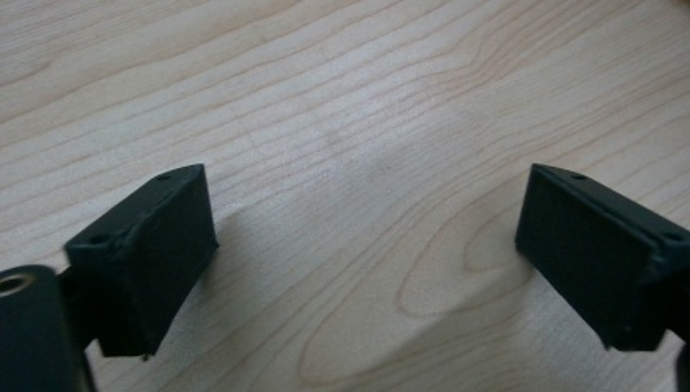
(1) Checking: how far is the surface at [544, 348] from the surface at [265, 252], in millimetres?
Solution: 91 millimetres.
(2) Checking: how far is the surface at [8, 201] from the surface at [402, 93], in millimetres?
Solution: 142 millimetres.
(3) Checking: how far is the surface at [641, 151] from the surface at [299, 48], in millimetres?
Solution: 137 millimetres.
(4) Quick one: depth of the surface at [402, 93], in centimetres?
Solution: 13.7 centimetres.
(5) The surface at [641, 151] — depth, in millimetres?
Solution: 131 millimetres.
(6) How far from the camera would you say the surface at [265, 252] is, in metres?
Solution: 0.115 metres.
